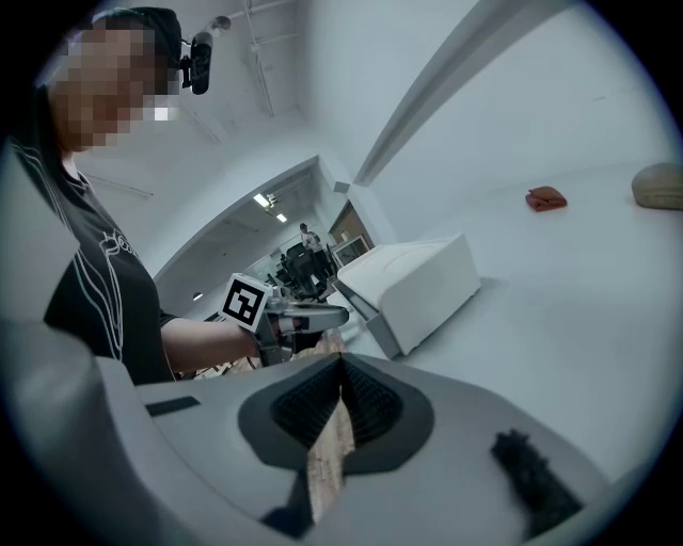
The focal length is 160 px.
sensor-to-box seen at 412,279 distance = 6 in
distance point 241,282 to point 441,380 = 9 in
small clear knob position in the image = No small clear knob in this image
